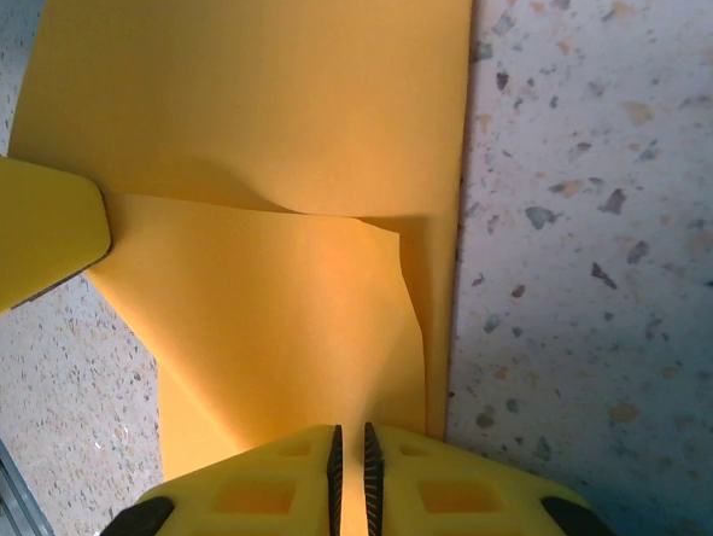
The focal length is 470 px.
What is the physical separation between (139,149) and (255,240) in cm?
4.1

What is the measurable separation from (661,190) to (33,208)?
0.095 metres

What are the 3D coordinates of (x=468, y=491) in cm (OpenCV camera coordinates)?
(1.7, 3.3, 7.0)

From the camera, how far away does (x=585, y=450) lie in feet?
0.229

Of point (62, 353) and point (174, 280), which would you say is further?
point (62, 353)

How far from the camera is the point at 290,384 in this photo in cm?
10.0

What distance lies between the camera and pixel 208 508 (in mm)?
61

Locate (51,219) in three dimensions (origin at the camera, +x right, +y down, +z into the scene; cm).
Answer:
(-5.3, -0.9, 8.1)

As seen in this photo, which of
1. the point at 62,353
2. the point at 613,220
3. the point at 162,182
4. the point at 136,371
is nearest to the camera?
the point at 613,220

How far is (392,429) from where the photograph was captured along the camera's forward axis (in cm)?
8.5

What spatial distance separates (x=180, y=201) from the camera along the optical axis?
104 millimetres

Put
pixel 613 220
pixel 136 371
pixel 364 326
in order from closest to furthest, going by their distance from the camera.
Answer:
pixel 613 220 → pixel 364 326 → pixel 136 371

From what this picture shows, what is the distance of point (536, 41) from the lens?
0.068m

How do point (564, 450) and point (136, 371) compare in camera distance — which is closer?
point (564, 450)

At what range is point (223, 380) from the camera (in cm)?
10.8

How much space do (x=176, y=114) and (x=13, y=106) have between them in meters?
0.149

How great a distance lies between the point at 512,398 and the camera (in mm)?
76

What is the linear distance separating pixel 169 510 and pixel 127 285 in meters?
0.065

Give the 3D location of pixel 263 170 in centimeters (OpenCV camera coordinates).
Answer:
(-1.9, -2.0, 9.7)

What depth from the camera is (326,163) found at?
89mm

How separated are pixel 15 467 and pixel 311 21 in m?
0.312

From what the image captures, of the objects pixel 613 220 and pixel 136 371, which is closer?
pixel 613 220

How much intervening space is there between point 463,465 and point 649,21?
6.5 cm
